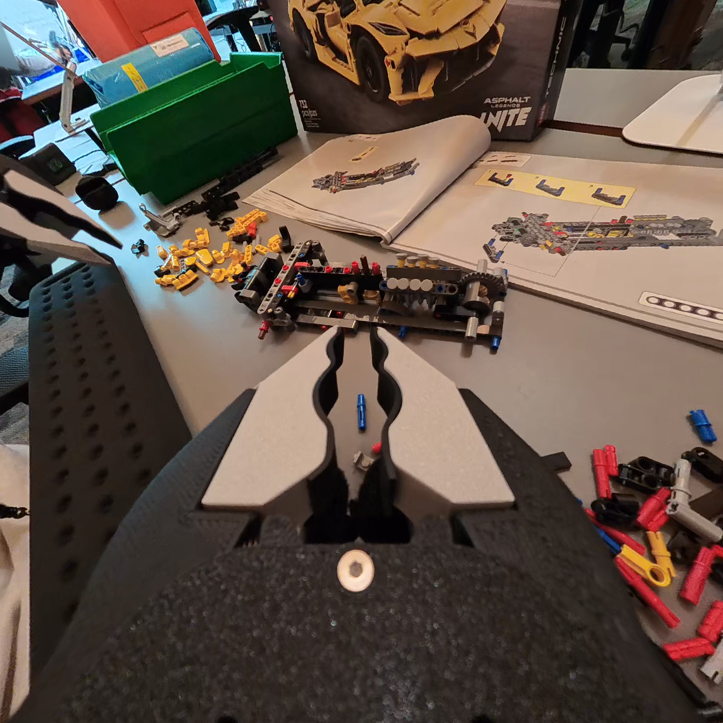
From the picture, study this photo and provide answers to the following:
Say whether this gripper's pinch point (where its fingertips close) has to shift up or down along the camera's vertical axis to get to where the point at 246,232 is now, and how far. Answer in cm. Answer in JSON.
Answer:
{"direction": "up", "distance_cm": 14.3}

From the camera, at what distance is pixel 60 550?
0.552 ft

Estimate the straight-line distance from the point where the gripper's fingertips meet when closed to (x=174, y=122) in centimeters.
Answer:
49.6

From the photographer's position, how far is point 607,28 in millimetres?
1310

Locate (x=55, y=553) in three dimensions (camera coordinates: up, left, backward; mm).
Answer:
(-106, 169, -168)

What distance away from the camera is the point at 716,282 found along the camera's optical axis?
196mm

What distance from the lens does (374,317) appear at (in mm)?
238

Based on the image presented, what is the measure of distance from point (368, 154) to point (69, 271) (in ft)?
1.334

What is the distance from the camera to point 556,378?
186mm

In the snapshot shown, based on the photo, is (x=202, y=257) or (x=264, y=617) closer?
(x=264, y=617)

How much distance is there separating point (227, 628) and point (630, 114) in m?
0.538

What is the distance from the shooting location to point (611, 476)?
15.1 centimetres

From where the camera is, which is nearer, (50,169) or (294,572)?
(294,572)

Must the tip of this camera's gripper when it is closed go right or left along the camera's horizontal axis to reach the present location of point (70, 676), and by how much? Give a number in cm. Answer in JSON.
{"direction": "left", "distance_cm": 4.0}

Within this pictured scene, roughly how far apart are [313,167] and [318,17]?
0.169 meters

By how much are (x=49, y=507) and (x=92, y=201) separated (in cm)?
54.2

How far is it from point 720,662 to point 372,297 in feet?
0.790

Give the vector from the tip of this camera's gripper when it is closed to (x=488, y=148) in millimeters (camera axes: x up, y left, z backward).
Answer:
(241, -154, -214)

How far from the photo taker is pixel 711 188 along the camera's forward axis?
0.245m

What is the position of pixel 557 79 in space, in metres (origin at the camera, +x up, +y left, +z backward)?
(0.306, -0.213, -0.330)

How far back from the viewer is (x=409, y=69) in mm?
371

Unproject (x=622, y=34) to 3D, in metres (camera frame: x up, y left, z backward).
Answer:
(1.813, -1.445, -1.681)

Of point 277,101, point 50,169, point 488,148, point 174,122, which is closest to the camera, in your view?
point 488,148

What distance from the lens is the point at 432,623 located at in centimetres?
4.4

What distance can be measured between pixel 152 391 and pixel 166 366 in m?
0.042

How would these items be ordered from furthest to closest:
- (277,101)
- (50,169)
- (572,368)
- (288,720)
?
1. (50,169)
2. (277,101)
3. (572,368)
4. (288,720)

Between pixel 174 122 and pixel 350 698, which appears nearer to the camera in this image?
pixel 350 698
